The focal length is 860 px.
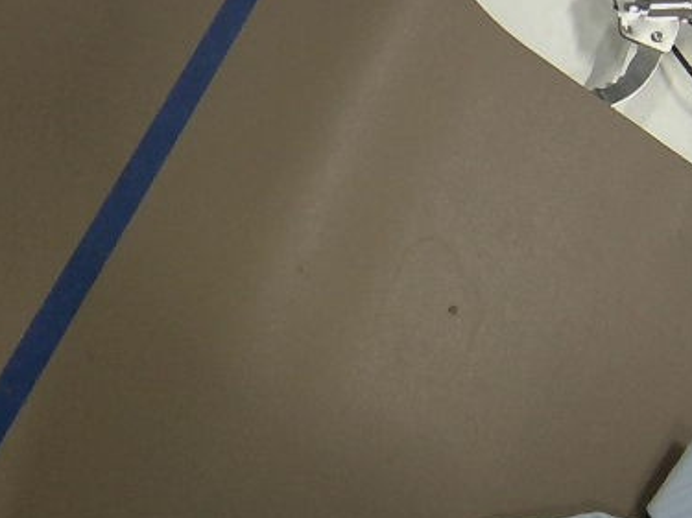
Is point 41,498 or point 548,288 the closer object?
point 41,498

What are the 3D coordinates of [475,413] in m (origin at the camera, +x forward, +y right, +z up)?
(0.308, 0.045, -0.055)

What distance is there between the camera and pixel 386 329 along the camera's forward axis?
30.0cm

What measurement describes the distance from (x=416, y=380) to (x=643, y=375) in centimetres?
10.0

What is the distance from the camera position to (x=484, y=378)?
31.3cm

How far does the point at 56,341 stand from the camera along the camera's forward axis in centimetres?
25.3

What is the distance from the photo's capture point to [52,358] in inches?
9.89

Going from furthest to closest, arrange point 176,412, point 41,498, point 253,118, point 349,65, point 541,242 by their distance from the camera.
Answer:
point 541,242
point 349,65
point 253,118
point 176,412
point 41,498

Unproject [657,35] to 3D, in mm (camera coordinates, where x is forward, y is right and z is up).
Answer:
(502, 178, 128)

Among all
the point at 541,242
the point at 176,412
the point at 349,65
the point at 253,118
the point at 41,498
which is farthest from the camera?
the point at 541,242

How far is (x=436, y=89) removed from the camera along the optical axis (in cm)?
33.0

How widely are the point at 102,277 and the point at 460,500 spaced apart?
142mm

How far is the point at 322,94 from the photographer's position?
308 millimetres

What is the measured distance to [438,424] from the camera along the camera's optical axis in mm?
301

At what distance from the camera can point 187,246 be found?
0.905ft

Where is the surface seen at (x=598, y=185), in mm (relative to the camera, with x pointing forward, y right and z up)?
(354, 102, 30)

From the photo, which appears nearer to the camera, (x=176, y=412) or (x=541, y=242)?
(x=176, y=412)

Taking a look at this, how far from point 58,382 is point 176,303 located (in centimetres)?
4.4

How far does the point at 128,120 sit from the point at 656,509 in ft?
0.78

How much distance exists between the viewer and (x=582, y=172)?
13.83 inches

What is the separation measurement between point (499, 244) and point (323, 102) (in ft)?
0.28

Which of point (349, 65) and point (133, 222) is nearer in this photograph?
point (133, 222)

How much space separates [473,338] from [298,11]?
13.5 centimetres
